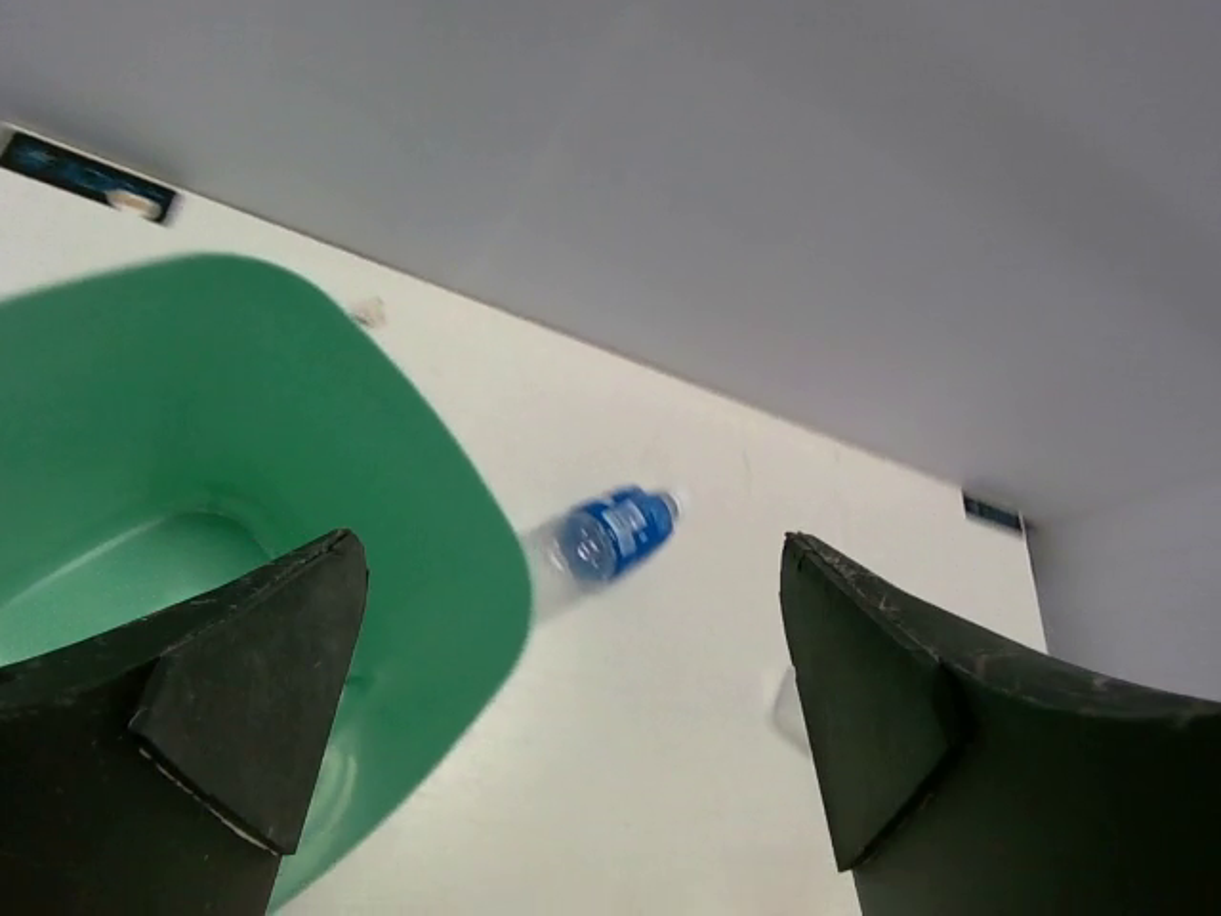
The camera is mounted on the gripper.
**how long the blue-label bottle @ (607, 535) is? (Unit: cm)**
Around 10.5 centimetres, longest side.

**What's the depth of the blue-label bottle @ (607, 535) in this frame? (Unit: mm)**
Roughly 561 millimetres.

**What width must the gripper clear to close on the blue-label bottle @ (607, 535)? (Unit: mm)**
About 57 millimetres across.

